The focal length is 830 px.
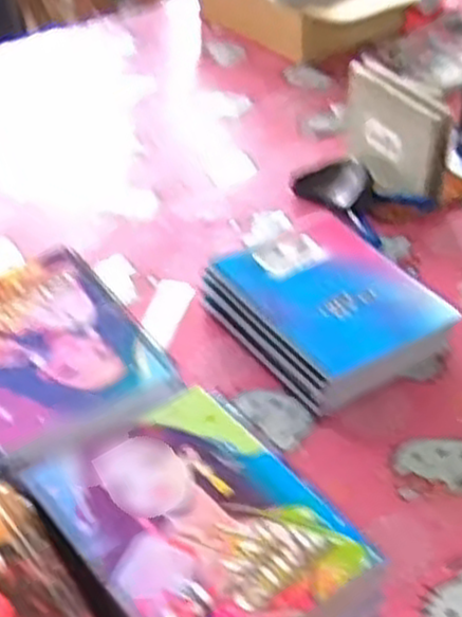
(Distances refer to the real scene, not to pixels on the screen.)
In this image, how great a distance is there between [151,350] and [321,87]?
74.6cm

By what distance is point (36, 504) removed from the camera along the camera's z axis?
54.5cm

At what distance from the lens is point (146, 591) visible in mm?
489

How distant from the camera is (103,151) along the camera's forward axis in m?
1.174

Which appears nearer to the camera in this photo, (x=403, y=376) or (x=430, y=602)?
(x=430, y=602)

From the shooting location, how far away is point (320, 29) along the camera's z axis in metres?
1.278

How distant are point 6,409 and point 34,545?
0.438ft

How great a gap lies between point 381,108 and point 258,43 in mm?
434

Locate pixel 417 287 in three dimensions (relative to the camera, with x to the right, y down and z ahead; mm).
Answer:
(173, -18, 774)

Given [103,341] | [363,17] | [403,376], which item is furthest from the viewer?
[363,17]

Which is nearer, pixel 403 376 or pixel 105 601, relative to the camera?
pixel 105 601

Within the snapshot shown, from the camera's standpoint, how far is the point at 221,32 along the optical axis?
1404 mm

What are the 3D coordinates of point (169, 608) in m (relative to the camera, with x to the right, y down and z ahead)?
(-0.038, 0.180, 0.479)

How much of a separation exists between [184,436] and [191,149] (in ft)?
2.041

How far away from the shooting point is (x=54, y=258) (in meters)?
0.757

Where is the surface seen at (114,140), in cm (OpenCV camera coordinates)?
(-15.9, -22.5, 120.4)

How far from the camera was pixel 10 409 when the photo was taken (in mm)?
618

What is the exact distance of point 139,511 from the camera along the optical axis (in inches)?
21.42

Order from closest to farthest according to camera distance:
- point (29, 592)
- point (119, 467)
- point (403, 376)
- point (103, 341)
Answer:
point (29, 592) → point (119, 467) → point (103, 341) → point (403, 376)

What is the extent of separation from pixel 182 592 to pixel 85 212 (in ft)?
2.053

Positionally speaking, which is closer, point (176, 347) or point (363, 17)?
point (176, 347)

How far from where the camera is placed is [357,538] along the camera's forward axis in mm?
516

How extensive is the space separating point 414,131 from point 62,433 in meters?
0.550
